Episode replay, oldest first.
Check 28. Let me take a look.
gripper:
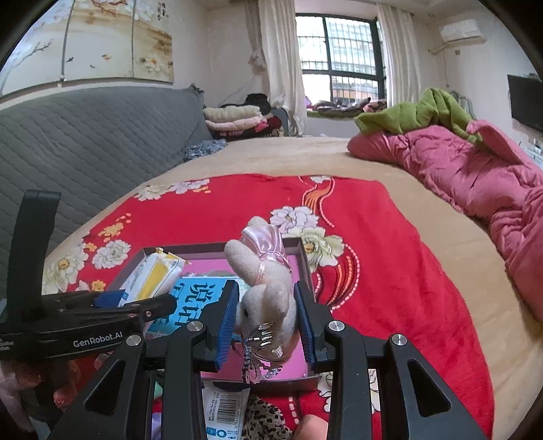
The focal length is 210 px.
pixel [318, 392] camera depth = 153 millimeters
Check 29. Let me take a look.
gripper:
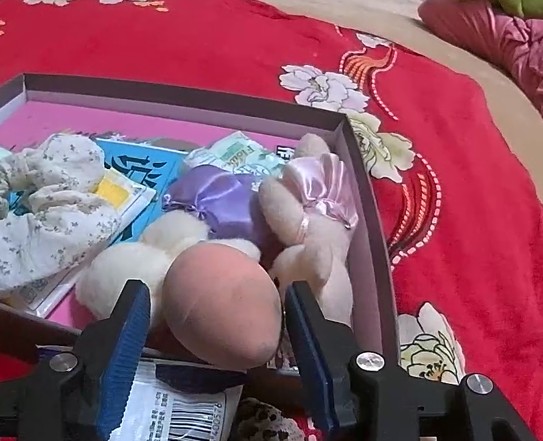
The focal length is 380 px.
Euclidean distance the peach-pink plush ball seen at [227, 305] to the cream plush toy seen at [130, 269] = 54 millimeters
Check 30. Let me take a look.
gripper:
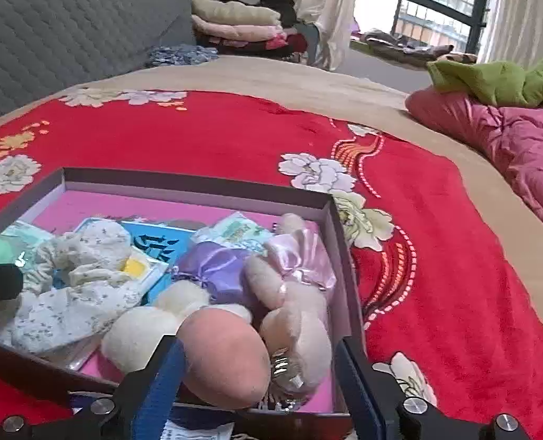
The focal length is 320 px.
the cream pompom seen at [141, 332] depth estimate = 141 millimeters
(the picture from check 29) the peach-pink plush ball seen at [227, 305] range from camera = 110 millimeters
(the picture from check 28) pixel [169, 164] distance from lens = 1122 millimeters
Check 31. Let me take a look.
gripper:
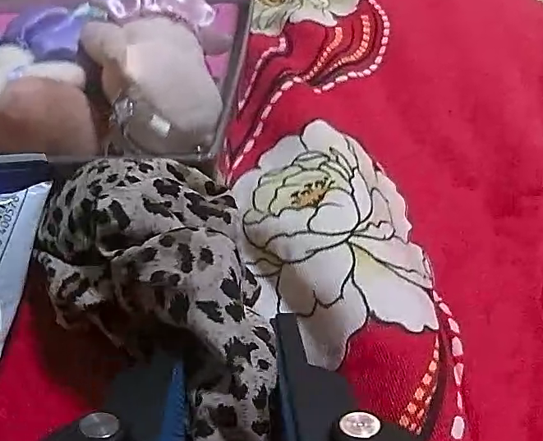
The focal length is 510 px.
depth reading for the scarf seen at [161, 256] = 111 millimeters
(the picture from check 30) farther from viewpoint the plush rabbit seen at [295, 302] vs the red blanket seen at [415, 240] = the red blanket
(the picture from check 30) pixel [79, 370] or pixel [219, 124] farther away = pixel [219, 124]
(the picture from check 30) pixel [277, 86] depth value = 948 millimeters
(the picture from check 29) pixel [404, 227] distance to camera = 255 millimeters
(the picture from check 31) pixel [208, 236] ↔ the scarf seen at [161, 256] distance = 12 millimeters
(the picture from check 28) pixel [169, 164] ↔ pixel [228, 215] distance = 896 millimeters
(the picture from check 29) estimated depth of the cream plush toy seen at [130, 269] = 142 millimeters
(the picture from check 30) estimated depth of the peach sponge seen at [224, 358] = 119 millimeters
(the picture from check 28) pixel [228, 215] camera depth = 479 millimeters
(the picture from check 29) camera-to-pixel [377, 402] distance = 69 millimeters
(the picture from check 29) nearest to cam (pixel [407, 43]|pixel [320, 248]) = pixel [320, 248]
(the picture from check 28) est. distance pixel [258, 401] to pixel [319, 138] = 1655 millimeters
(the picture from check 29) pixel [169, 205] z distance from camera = 174 millimeters
